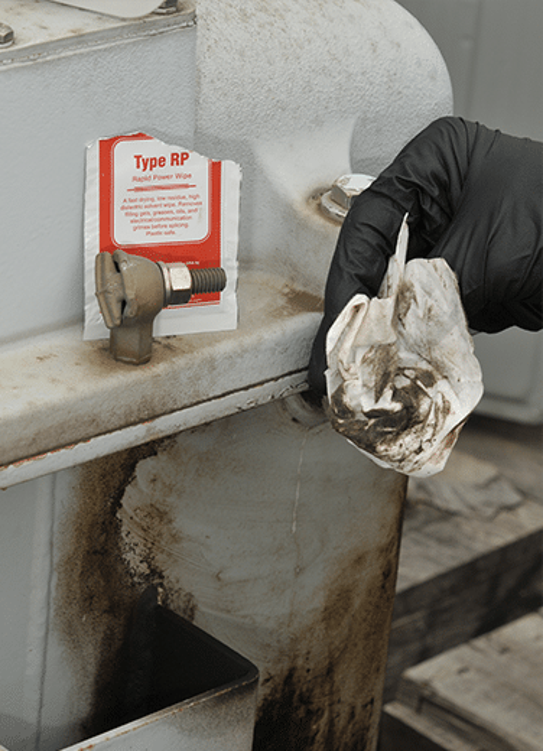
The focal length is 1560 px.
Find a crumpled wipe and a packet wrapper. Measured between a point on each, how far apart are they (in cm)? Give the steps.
Crumpled wipe: pixel (405, 367), depth: about 68.4 cm
Packet wrapper: pixel (163, 223), depth: about 67.2 cm
Difference across the image: about 12.2 cm
Depth difference = 68.4 - 67.2 = 1.2 cm
Distance = sqrt(difference across the image^2 + depth difference^2) = sqrt(12.2^2 + 1.2^2) = 12.3 cm
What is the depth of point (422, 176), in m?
0.719
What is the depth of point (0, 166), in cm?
61.7
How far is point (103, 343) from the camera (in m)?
0.669
